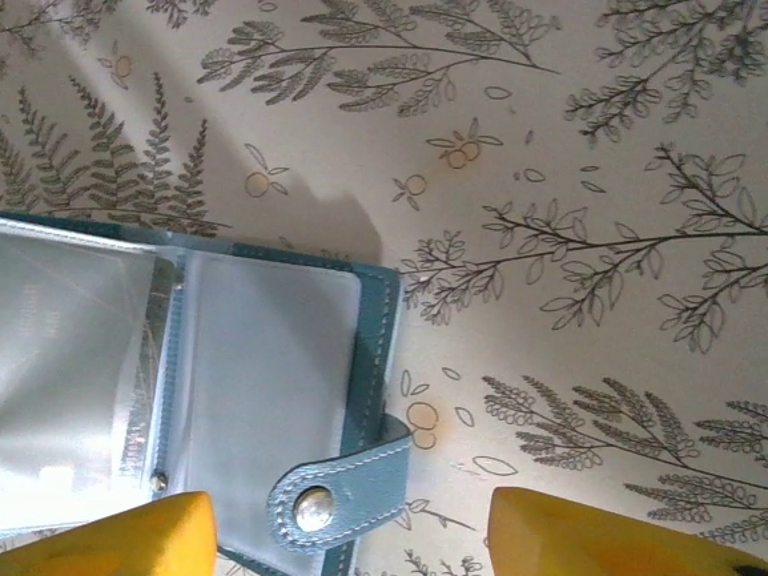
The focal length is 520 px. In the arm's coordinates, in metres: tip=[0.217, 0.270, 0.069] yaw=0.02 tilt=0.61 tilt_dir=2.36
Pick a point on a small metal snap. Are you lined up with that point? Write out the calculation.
Small metal snap: at (313, 506)
Going straight down, the gripper lands at: (440, 443)
Offset right in the image: about -0.021 m
Offset up in the image: about -0.009 m
Image right, in the arm's axes = (cos(yaw), sin(yaw)) = (cos(0.02), sin(0.02)) = (1.000, 0.020)
Image up, in the arm's axes = (-sin(yaw), cos(yaw)) = (-0.020, 1.000)
Move = offset right * image right + offset up * image up = -0.021 * (1.000, 0.020) + (-0.009) * (-0.020, 1.000) = (-0.021, -0.009) m
Goal = tip + move = (0.217, 0.270) + (-0.021, -0.009) = (0.196, 0.261) m
Distance to move = sqrt((-0.021)^2 + (-0.009)^2) = 0.023 m
Lined up (within 0.02 m)? 0.023 >= 0.02, so no
